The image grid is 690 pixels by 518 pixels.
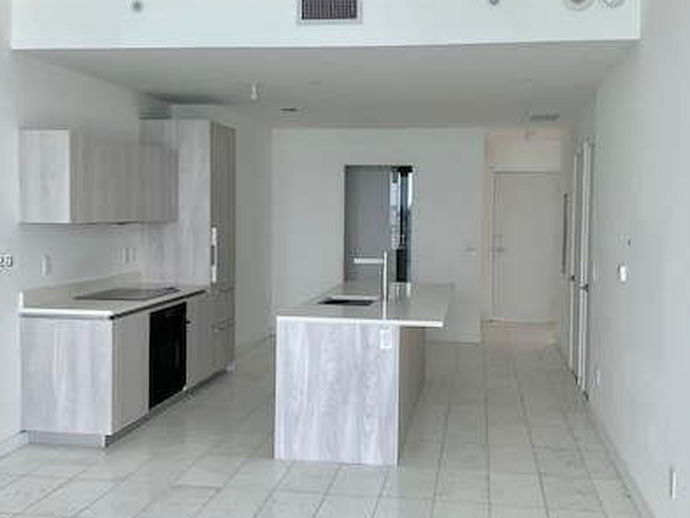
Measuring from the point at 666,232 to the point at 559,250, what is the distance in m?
6.26

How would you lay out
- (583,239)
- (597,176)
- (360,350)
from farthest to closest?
(583,239) > (597,176) > (360,350)

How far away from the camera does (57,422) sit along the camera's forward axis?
4.94 metres

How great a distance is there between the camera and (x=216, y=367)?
6.78 meters

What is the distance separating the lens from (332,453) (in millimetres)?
4778

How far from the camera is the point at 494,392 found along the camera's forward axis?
662 centimetres

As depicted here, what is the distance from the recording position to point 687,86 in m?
3.15

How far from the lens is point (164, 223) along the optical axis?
658cm

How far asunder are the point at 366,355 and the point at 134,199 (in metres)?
2.16

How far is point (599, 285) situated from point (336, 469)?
7.26ft

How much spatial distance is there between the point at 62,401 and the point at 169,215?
76.6 inches

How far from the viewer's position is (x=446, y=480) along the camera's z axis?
4419 millimetres

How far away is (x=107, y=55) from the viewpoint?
4911 mm

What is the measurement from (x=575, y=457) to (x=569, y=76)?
2.51 metres

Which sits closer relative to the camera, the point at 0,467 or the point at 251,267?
the point at 0,467

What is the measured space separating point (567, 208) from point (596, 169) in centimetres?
267

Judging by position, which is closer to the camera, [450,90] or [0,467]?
[0,467]

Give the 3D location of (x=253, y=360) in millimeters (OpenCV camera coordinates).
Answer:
(-908, 1014, 7908)

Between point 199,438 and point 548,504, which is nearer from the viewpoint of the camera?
point 548,504

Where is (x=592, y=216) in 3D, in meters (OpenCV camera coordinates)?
(1.90, -0.32, 6.10)

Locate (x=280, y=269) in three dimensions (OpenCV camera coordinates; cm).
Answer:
(-78, 13, 956)

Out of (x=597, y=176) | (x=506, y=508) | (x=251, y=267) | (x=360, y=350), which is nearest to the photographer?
(x=506, y=508)

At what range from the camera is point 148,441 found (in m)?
5.13
